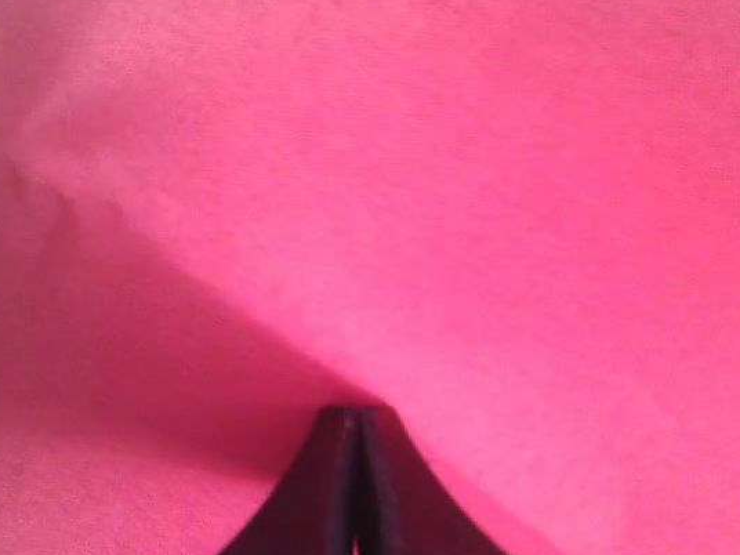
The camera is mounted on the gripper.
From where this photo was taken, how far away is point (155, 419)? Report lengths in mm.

116 mm.

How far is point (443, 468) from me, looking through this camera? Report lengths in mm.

125 mm.

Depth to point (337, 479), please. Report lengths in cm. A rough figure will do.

9 cm.

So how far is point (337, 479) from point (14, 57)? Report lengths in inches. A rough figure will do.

3 in.

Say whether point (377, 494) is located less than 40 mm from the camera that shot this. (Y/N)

N.

